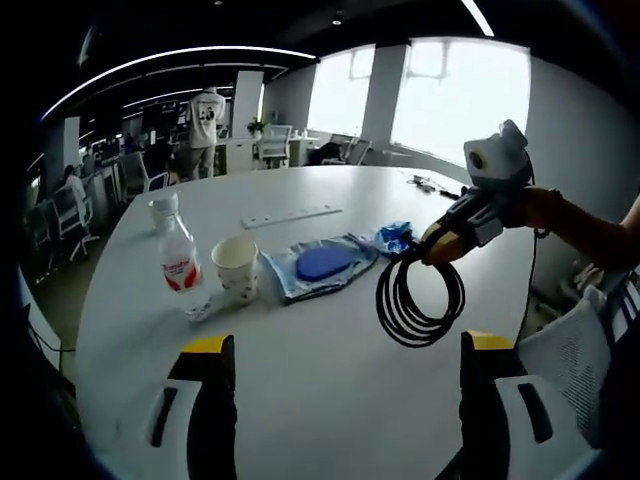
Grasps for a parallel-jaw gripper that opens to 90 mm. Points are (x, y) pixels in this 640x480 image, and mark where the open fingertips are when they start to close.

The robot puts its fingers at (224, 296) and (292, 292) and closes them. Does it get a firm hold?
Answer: No

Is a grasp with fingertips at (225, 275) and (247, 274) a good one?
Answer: No

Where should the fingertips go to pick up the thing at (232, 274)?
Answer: [[209, 273], [265, 262]]

